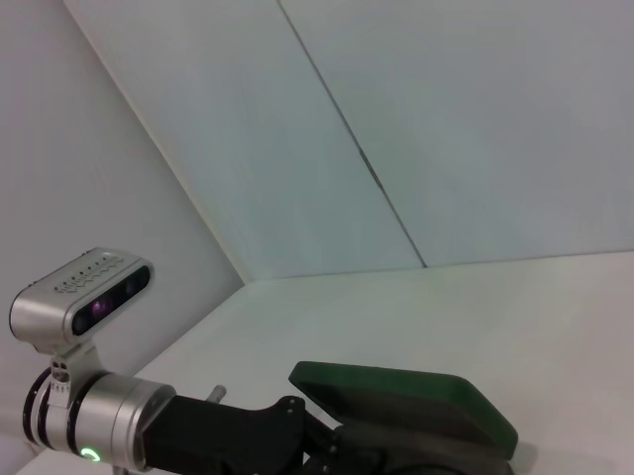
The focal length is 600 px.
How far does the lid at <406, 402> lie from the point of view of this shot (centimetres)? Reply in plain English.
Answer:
Maybe 37 cm.
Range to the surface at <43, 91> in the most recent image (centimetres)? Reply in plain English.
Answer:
I'd estimate 84 cm.
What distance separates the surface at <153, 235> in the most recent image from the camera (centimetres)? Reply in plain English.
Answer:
Roughly 92 cm from the viewpoint.
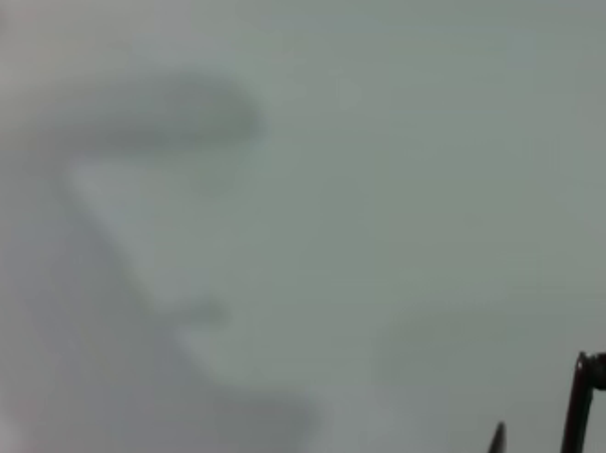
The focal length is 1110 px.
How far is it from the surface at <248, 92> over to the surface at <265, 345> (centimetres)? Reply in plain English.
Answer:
I'd say 13 cm.
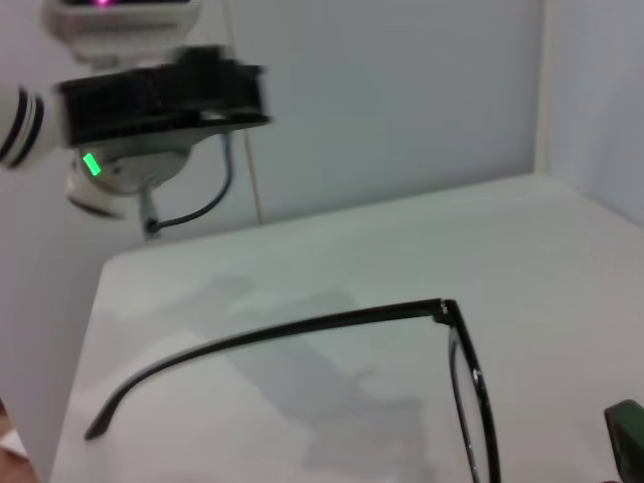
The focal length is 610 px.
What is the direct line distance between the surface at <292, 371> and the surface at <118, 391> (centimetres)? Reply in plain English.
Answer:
It comes to 14 cm.
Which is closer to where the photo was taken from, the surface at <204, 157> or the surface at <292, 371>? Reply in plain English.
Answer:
The surface at <292, 371> is in front.
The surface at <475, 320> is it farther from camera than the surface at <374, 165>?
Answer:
no
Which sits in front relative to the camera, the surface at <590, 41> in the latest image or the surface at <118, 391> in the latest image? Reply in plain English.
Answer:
The surface at <118, 391> in the latest image, I think.
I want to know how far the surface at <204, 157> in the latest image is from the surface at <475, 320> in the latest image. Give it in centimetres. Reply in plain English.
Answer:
Around 39 cm, point to point.
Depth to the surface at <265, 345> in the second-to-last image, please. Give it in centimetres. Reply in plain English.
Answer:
35 cm from the camera.
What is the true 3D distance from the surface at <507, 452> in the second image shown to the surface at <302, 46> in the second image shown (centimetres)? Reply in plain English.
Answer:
About 22 cm, straight-line.
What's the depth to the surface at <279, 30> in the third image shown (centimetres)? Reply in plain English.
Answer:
It's about 72 cm away.
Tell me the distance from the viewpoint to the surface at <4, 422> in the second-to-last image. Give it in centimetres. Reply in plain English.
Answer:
It's 32 cm away.
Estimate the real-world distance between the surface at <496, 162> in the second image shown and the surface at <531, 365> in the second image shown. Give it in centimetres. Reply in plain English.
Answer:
It comes to 11 cm.
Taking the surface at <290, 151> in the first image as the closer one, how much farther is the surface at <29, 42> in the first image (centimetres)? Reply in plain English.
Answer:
14 cm behind.
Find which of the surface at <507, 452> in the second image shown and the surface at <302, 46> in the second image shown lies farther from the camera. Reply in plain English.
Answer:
That's the surface at <302, 46> in the second image shown.
